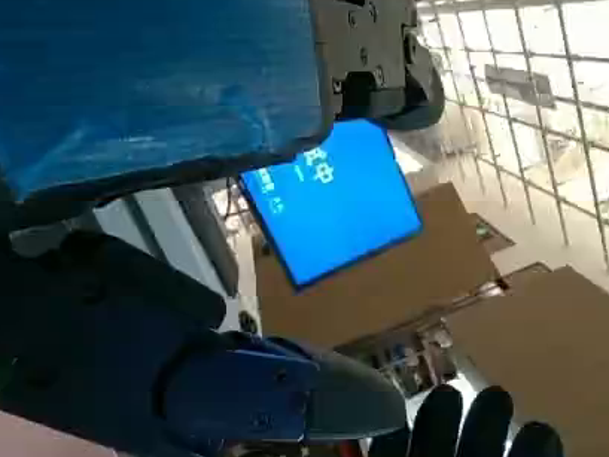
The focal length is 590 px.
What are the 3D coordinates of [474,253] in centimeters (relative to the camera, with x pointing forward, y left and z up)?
(416.9, -122.8, -18.4)

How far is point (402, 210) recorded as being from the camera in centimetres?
133.5

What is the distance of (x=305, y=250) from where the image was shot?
1.314m

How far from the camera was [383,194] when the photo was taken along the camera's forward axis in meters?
1.321

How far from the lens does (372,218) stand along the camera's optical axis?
4.349ft

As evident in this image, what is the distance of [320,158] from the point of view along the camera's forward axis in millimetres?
1279

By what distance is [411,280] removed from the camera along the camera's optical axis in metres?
4.094

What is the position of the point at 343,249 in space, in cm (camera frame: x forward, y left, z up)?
(132.5, -8.9, -4.8)

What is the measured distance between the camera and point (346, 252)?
4.351 feet

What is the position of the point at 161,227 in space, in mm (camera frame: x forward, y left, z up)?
(1076, 259, 2)

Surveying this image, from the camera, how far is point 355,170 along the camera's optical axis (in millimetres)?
1298

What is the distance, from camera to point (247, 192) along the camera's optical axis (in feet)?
4.178
